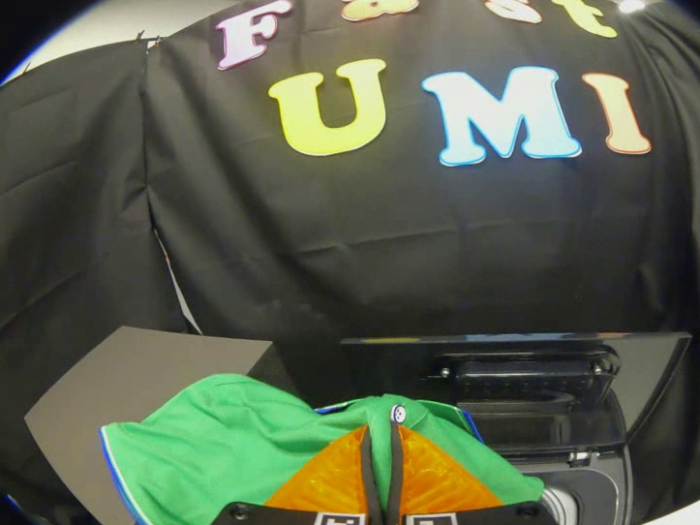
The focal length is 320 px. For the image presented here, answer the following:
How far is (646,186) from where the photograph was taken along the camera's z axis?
0.567m

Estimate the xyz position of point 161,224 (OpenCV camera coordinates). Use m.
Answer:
(-0.639, -0.169, 0.933)

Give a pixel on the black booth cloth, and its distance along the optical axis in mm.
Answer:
[390, 250], 869 mm

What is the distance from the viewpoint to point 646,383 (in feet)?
0.657

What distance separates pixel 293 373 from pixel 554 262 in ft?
3.226

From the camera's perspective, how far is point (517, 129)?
650mm

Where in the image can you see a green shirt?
(216,446)

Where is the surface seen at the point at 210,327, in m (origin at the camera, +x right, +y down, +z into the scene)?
(-0.519, 0.255, 1.065)

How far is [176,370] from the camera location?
1.011ft

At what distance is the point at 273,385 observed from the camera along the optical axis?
0.332 meters

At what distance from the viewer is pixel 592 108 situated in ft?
1.833

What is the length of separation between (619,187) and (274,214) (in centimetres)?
98.9

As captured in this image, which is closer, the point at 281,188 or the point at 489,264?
the point at 489,264

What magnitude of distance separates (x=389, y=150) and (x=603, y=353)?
73.9 cm

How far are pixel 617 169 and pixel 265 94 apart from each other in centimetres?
102.5

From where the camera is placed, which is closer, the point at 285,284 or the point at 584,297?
the point at 584,297

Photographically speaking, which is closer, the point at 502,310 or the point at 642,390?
the point at 642,390

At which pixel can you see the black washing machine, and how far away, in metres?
[593,503], 0.207 metres

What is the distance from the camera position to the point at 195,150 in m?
0.891

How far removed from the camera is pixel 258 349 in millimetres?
336
